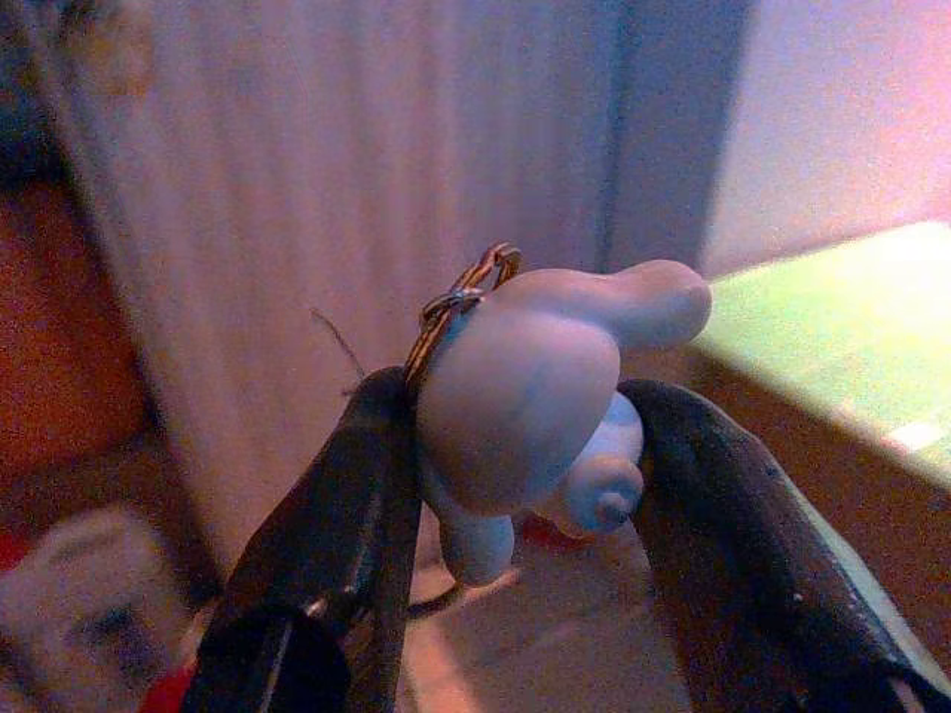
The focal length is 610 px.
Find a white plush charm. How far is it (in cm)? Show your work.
Position in the image: (526, 424)
Endpoints: (408, 362), (640, 449)
Size in pixels = sqrt((640 - 408)^2 + (449 - 362)^2) = 248 px
Actual size: about 3.3 cm
Depth = focal length * actual size / size in pixels = 610 * 3.3 / 248 = 8.1 cm
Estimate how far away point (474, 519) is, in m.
0.086
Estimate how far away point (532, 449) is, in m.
0.075
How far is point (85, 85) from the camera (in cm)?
44.5
